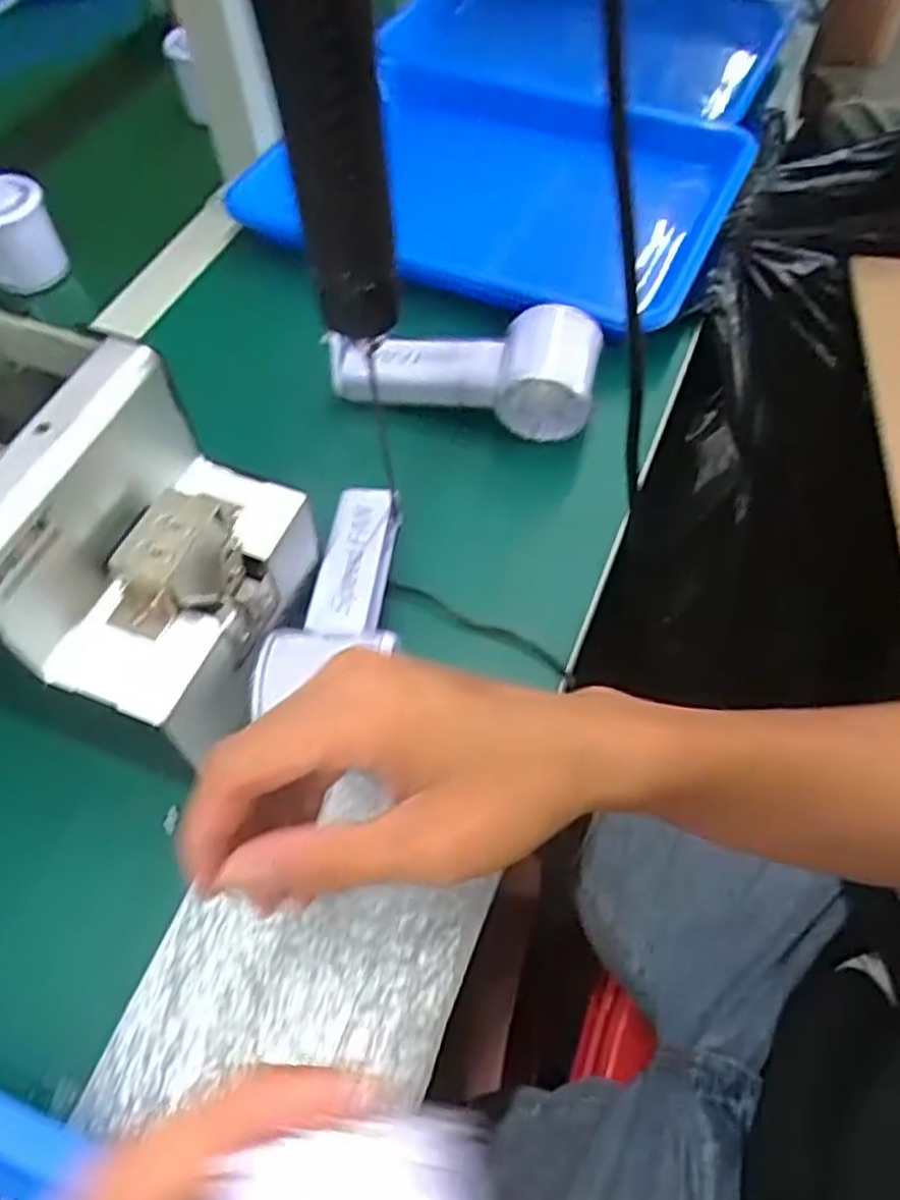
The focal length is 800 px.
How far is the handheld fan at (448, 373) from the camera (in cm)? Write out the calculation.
Opposite edges: (329, 369), (597, 369)
Actual size: about 15.9 cm
Size in pixels = 597 - 329 = 268 px
Distance = focal length * actual size / size in pixels = 800 * 15.9 / 268 = 47.5 cm
